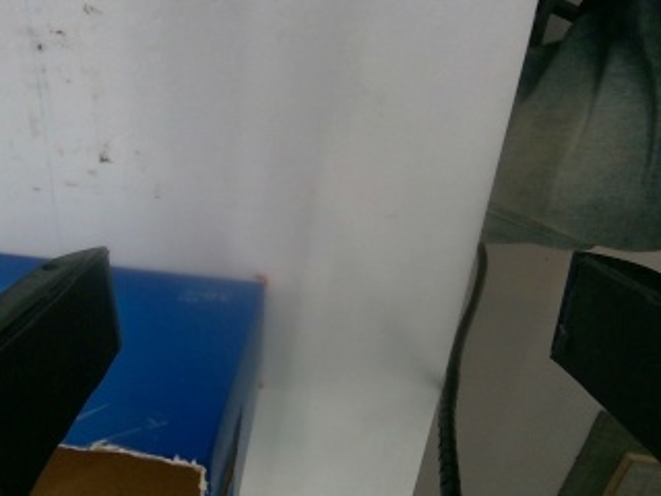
Which of these is closer to the viewer: the blue box at (170, 342) or the spot at (459, 453)?
1. the spot at (459, 453) 2. the blue box at (170, 342)
Answer: 2
Which one is less deep in the scene, the spot at (267, 437) or the spot at (548, 286)?
1. the spot at (548, 286) 2. the spot at (267, 437)
Answer: 2
How far does the spot at (420, 379) lie from the point of view of this shot?
1. 759 mm 2. 167 mm 3. 1618 mm 4. 356 mm
Answer: 4
Work out how far the spot at (436, 211) is from the camera's viewpoint.
1. 305 mm 2. 840 mm 3. 506 mm
Answer: 1
Under 200 mm from the camera, the spot at (29, 228)?
1. Yes 2. No
Answer: 2
Say the depth of the spot at (281, 478).
1. 254 mm 2. 397 mm
Answer: 2
How far from the blue box at (170, 342) is the spot at (29, 228)?
1. 111 mm 2. 157 mm
Answer: 2
